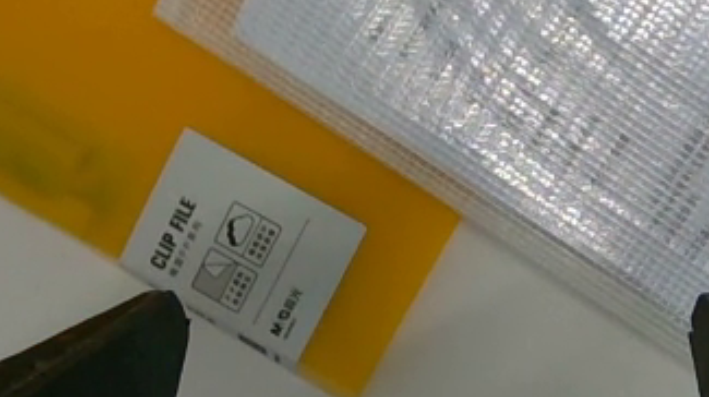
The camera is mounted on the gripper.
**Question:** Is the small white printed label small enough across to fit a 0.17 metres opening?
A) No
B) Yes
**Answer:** B

